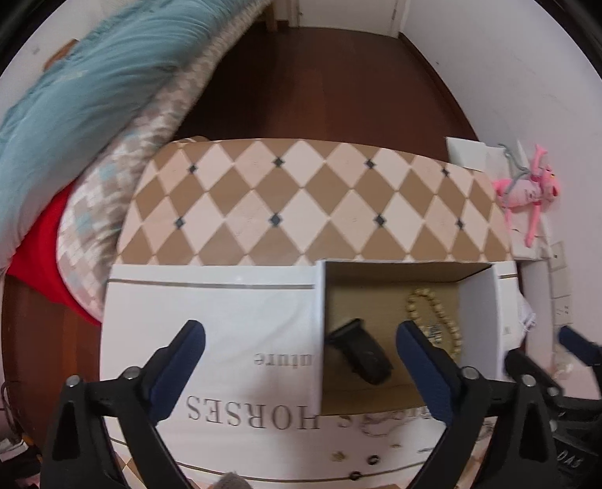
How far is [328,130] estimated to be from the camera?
0.920 meters

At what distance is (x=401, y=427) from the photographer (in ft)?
0.619

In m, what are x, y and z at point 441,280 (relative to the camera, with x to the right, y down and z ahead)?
(0.158, 0.040, 0.236)

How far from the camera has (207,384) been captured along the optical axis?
20.7cm

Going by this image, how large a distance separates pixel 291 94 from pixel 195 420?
1.236 metres

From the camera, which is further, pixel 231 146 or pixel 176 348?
pixel 231 146

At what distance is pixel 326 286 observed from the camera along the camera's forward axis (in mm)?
243

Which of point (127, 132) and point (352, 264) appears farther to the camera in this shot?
point (127, 132)

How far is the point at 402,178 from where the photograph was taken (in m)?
0.294

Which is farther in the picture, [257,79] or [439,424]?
[257,79]

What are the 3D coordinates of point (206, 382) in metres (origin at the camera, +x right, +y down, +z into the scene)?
(-0.099, 0.144, 0.208)

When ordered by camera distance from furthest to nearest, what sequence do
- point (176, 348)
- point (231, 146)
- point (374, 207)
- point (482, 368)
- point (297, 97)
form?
point (297, 97)
point (231, 146)
point (374, 207)
point (482, 368)
point (176, 348)

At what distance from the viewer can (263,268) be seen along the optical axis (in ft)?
0.829

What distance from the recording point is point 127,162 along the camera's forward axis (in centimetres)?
31.0

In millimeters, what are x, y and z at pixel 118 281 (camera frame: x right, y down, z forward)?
(-236, 46, 243)

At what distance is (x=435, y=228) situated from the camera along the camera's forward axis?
0.886 feet

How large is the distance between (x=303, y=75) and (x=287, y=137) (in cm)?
53.1

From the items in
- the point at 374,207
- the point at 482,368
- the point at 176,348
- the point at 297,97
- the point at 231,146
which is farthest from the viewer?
the point at 297,97

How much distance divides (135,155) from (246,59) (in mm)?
1327

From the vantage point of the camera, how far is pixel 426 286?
240mm

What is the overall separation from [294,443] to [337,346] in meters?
0.119

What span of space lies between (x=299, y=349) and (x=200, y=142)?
0.311 metres

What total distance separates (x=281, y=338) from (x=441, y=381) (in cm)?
18.3
